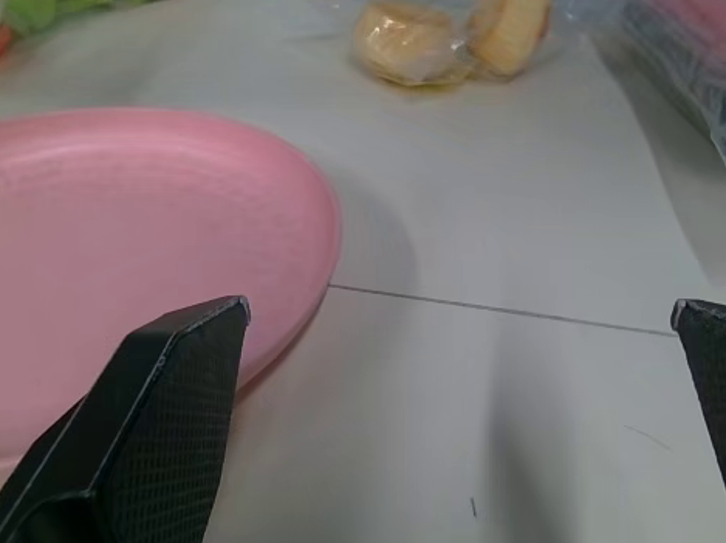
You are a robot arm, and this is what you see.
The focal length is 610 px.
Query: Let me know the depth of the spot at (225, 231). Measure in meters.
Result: ~0.243 meters
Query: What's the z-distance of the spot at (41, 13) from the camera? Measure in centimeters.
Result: ~43.9 centimeters
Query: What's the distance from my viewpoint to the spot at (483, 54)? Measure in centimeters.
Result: ~40.6 centimeters
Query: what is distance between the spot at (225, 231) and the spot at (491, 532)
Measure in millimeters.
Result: ~150 millimeters
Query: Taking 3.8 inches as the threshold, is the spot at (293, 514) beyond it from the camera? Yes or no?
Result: yes
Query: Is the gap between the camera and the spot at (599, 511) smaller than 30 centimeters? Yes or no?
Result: yes
